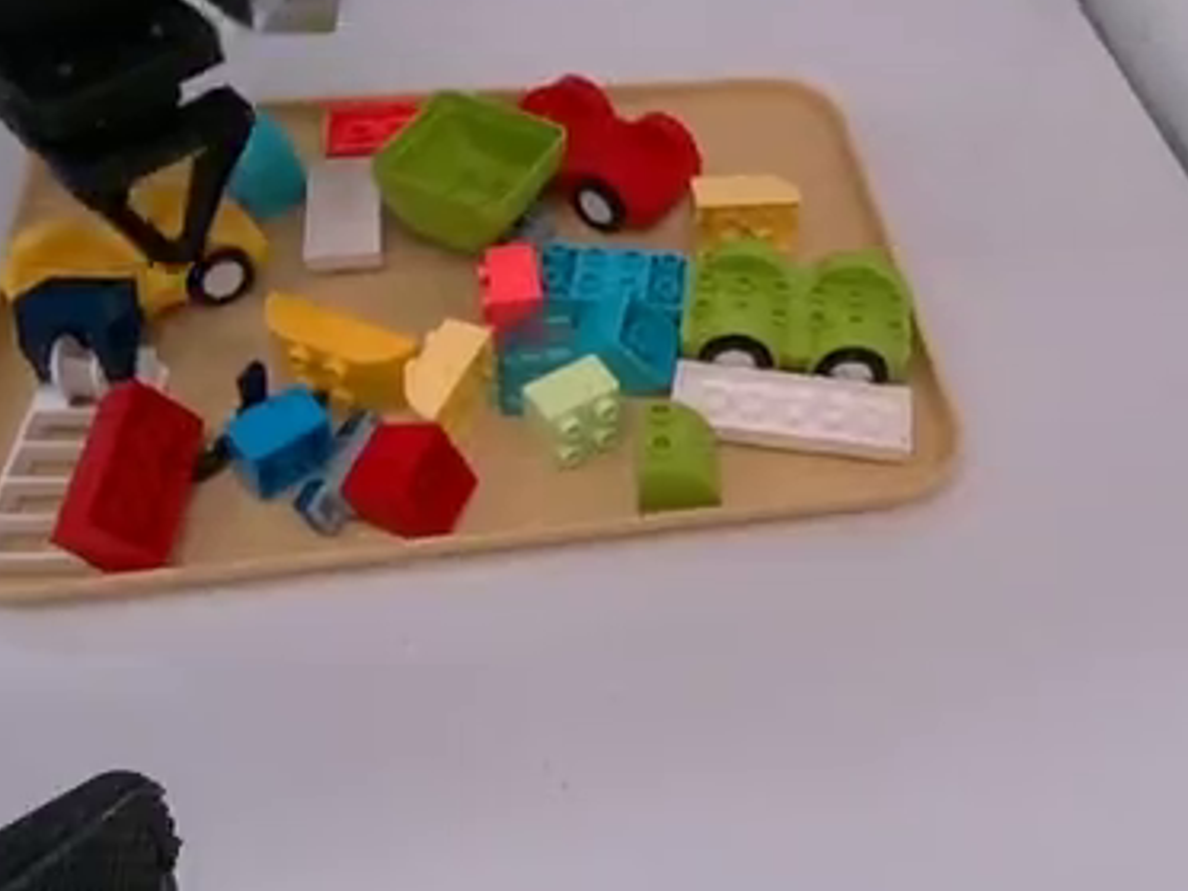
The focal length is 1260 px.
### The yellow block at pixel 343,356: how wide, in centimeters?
2.9 centimeters

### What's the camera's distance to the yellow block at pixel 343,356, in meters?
0.469 meters

